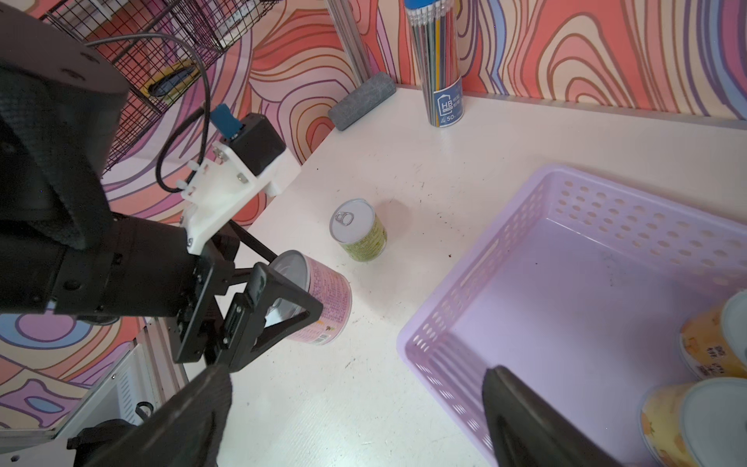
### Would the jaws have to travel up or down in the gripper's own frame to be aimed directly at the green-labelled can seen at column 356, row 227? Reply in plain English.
Move the gripper down.

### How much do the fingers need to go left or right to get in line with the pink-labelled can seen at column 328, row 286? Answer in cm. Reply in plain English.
3.2 cm left, roughly.

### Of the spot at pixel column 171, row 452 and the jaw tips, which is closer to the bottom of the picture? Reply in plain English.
The spot at pixel column 171, row 452 is closer to the bottom edge than the jaw tips.

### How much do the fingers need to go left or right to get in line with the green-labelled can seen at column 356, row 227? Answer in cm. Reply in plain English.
0.9 cm left, roughly.

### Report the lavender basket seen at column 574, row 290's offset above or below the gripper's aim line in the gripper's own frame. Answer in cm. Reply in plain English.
The gripper should go 9.9 cm down.

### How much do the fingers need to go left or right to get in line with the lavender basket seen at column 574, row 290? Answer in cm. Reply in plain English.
23.9 cm right, roughly.

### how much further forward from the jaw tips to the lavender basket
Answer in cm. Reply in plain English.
Roughly 17.6 cm.

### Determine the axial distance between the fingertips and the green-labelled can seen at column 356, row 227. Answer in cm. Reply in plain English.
Something like 28.9 cm.

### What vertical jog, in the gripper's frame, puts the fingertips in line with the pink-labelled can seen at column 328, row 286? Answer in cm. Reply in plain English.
Go 6.3 cm down.

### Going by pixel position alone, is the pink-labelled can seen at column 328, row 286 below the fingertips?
No.

